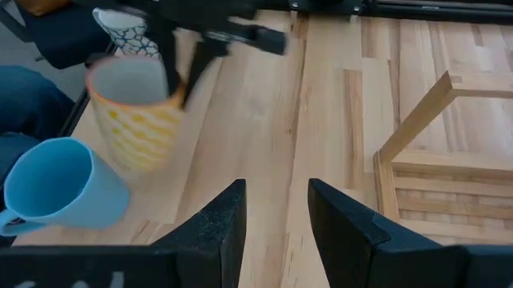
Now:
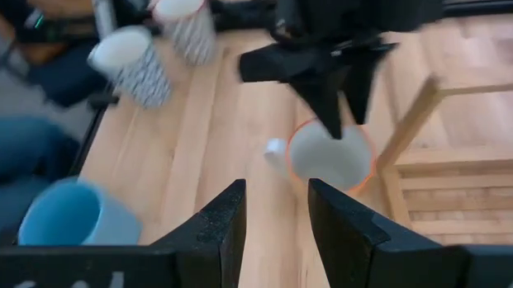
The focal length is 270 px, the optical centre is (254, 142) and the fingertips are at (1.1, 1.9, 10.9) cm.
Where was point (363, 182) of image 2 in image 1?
[357, 176]
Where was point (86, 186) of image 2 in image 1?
[78, 141]
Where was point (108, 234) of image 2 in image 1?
[95, 202]
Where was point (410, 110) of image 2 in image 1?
[417, 108]
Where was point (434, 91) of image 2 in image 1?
[449, 89]
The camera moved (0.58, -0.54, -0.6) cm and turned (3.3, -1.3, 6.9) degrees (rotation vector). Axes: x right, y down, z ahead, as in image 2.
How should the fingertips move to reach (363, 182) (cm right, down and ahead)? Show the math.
Match in image 1: (357, 176)
Lens distortion: small
With the camera's turn undone = (357, 176) rotated by (-3.3, 1.3, -6.9) degrees = (369, 179)
Disparity in x = 369 − 363 = 6 px, too small to triangulate
Estimated depth ≈ 27.5 cm
Right of the camera = (x − centre x) × depth / focal length = (363 − 254) × 27.5 / 270 = 11.1 cm
Down from the camera = (y − centre y) × depth / focal length = (182 − 142) × 27.5 / 270 = 4.1 cm
Offset = (right, down, depth) − fingertips = (11.1, 4.1, 27.5) − (1.1, 1.9, 10.9) = (10.0, 2.2, 16.6) cm
Between the fingers? no
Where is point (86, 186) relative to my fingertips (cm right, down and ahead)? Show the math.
Match in image 1: (78, 141)
Lens distortion: small
With the camera's turn undone = (78, 141) rotated by (-3.3, 1.3, -6.9) degrees = (88, 177)
Disparity in y = 177 − 186 = -9 px, too small to triangulate
Estimated depth ≈ 28.5 cm
Right of the camera ≈ -17.9 cm
Down from the camera ≈ 4.8 cm
Offset = (right, down, depth) − fingertips = (-17.9, 4.8, 28.5) − (1.1, 1.9, 10.9) = (-19.0, 2.9, 17.6) cm
Between the fingers? no
